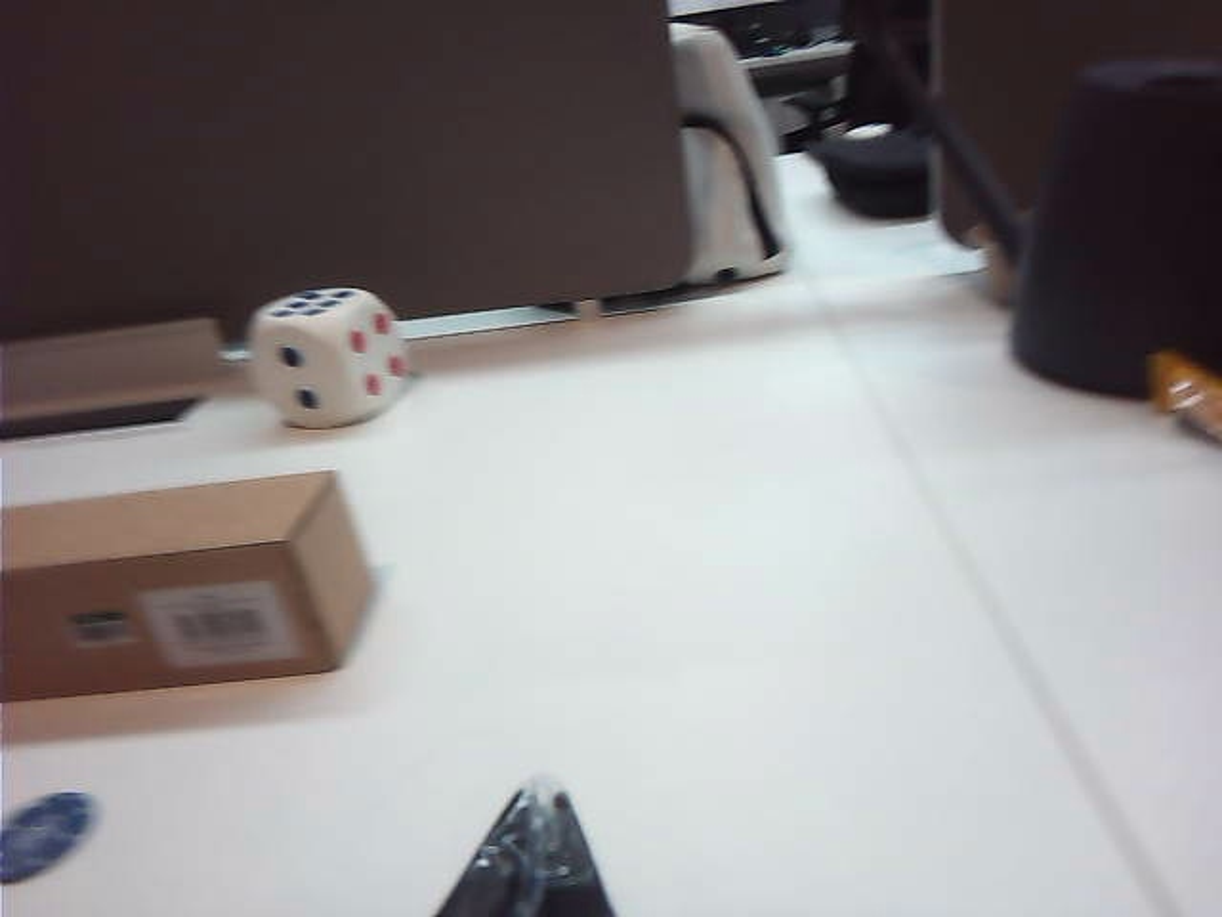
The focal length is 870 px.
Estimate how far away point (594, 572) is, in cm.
41.7
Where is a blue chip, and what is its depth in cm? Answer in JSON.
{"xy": [42, 833], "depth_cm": 31.8}
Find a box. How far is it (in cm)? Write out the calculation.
Pixel: (182, 583)
Endpoints: (172, 487), (191, 685)
Size in pixels = sqrt((191 - 172)^2 + (685 - 487)^2) = 199 px
Physical size: about 9.1 cm
Distance from the camera = focal length * physical size / size in pixels = 870 * 9.1 / 199 = 39.8 cm
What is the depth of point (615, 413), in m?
0.582
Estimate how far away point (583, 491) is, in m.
0.490
